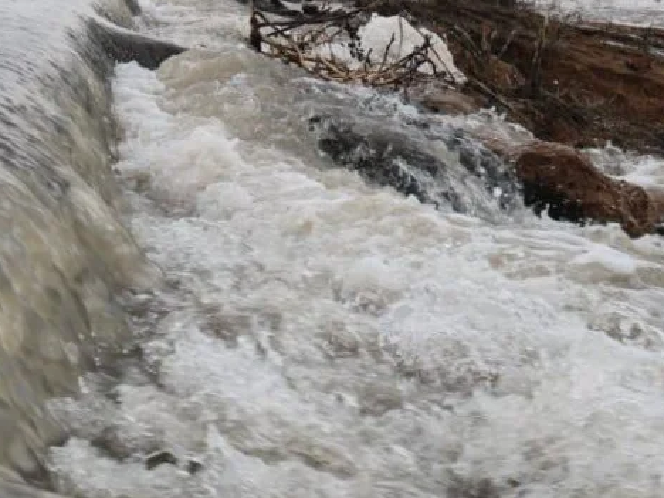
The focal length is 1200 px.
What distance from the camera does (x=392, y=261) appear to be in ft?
20.4

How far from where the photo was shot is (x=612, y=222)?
25.1 feet

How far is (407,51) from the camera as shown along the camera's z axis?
38.6 feet

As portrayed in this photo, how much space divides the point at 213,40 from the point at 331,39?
1642 mm

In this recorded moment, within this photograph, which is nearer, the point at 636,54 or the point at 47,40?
the point at 47,40

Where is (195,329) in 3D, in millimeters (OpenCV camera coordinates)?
(-587, 345, 5084)

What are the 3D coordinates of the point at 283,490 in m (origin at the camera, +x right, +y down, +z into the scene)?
(-0.15, 0.75, 3.68)

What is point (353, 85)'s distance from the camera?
1048 cm

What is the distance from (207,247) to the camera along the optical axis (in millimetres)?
6278

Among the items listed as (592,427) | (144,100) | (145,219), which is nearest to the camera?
(592,427)

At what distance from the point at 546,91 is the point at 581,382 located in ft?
22.0

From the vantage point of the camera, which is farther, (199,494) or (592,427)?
(592,427)

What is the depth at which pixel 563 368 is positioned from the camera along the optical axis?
5060 millimetres

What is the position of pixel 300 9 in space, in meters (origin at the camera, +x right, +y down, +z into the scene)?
(-0.43, -3.10, 15.88)

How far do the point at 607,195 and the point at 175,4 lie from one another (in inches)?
417

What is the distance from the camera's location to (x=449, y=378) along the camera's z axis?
496cm

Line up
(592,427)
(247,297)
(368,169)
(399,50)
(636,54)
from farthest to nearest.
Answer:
(636,54) → (399,50) → (368,169) → (247,297) → (592,427)

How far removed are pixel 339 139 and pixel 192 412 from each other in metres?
4.37

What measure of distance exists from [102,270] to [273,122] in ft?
11.1

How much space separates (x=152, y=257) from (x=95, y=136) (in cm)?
190

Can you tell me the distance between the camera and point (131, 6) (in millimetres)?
15343

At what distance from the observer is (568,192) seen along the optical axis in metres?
7.87

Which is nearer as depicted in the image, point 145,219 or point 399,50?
point 145,219
